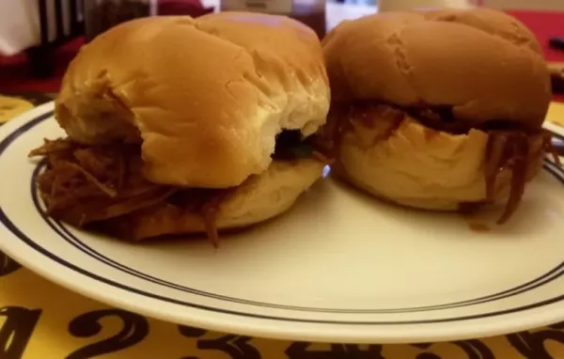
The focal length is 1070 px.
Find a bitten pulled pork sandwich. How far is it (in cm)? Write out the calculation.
Pixel: (188, 125)
Edges: (39, 179), (326, 77)
Size in the image = sqrt((326 - 39)^2 + (179 - 77)^2) = 305 px
Real size ≈ 10.0 cm
Depth = focal length * real size / size in the image = 1070 * 10.0 / 305 = 35.1 cm
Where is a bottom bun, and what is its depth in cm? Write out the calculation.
Pixel: (231, 208)
Edges: (109, 230), (321, 174)
Size in the image = sqrt((321 - 109)^2 + (230 - 174)^2) = 219 px
Real size ≈ 7.3 cm
Depth = focal length * real size / size in the image = 1070 * 7.3 / 219 = 35.7 cm
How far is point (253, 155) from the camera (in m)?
0.34
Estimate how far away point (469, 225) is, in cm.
39.4
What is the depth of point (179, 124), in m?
0.34
